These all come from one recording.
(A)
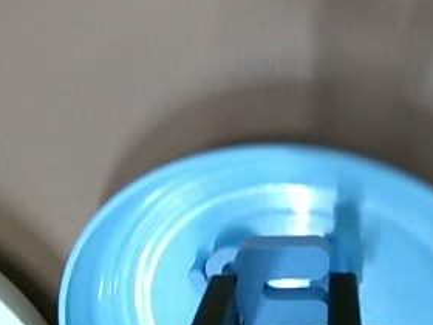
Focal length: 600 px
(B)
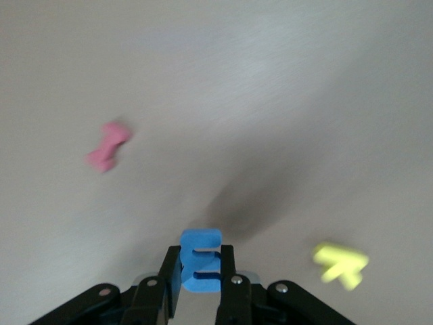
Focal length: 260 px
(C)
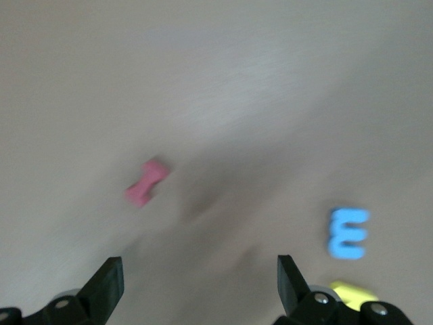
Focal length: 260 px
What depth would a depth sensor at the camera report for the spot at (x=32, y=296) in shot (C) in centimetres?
21
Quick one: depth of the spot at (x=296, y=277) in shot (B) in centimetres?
18
